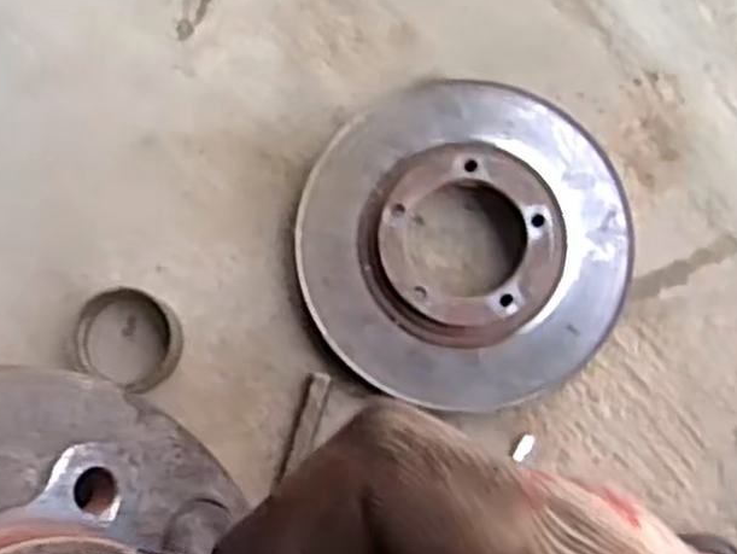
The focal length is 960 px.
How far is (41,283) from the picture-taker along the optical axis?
2.412ft

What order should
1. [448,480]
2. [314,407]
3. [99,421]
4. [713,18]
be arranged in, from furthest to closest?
[713,18] > [314,407] > [99,421] > [448,480]

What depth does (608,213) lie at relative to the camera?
2.364ft

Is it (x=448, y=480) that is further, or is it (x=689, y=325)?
(x=689, y=325)

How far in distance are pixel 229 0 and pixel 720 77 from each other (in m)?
0.40

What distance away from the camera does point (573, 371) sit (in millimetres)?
718

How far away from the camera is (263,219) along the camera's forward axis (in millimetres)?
747

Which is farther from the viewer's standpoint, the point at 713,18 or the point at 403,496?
the point at 713,18

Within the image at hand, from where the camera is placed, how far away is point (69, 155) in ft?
2.46

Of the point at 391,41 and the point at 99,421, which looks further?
the point at 391,41

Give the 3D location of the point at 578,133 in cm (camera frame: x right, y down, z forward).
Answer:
(16.2, -11.1, 74.5)

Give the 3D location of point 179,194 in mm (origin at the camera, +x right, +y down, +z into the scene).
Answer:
(-149, -64, 751)

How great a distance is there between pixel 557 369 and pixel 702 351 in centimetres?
11.4

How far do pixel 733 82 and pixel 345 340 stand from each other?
0.38m

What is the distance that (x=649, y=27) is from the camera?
2.551 feet

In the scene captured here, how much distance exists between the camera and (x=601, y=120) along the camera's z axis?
0.77 m

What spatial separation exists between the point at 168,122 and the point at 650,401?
43.0 cm

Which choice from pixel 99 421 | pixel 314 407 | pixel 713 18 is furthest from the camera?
pixel 713 18

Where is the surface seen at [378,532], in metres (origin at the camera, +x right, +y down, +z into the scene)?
(0.002, 0.049, 0.185)

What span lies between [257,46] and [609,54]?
28.2 cm

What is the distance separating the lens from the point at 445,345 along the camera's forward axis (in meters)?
0.70

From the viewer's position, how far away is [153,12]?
76.7 cm

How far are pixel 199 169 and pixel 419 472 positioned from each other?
60.2cm
